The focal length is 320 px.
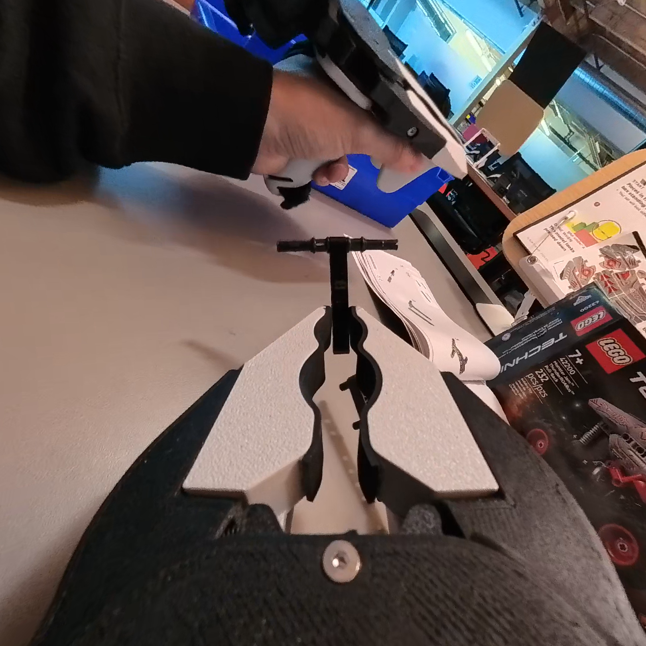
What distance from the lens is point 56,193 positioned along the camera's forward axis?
182 mm

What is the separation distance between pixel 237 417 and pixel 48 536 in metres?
0.080

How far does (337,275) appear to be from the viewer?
0.151m

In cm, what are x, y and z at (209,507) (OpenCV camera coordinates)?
(-2.1, 3.5, 6.0)

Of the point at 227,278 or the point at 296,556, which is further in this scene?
the point at 227,278

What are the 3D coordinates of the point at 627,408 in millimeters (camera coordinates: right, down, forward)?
(262, 74, 257)

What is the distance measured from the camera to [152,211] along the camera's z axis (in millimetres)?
214

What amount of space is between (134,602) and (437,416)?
6.6 centimetres

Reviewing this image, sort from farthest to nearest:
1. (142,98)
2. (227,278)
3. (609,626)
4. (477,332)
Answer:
(477,332) → (227,278) → (142,98) → (609,626)

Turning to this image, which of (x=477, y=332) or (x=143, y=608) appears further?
(x=477, y=332)

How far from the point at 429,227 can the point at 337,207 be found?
0.298 meters

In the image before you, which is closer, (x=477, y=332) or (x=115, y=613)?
(x=115, y=613)

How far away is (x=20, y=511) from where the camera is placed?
10.1 centimetres

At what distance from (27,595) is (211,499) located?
0.081m

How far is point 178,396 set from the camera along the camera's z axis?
0.151m

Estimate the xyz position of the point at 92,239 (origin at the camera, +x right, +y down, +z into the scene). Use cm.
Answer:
(-11.8, -4.3, 17.6)

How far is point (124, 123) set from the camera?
0.177m

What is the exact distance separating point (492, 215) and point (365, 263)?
6.082ft

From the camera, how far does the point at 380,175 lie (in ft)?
0.834

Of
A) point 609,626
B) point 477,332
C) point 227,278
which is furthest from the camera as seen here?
point 477,332

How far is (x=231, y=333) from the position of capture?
19.1cm

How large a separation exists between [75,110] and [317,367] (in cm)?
17.1

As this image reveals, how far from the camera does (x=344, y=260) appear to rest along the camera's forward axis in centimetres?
14.9
